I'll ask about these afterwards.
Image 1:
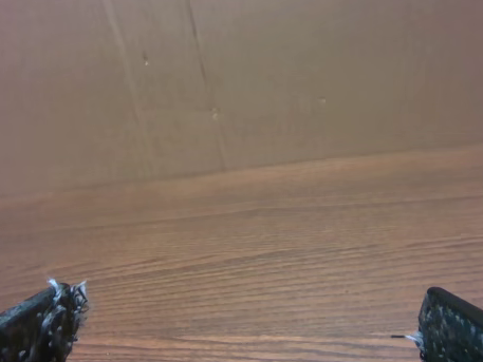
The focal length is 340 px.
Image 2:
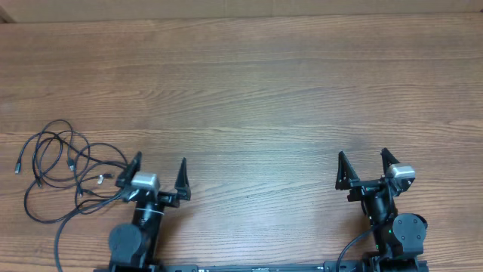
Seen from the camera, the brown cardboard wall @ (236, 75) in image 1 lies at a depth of 59.0 cm.
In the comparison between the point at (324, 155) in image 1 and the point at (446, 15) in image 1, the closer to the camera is the point at (446, 15) in image 1.
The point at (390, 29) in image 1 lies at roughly 51.9 cm from the camera.
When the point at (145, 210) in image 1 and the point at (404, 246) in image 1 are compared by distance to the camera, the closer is the point at (404, 246) in image 1.
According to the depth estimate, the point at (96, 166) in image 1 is 71.2 cm from the camera.
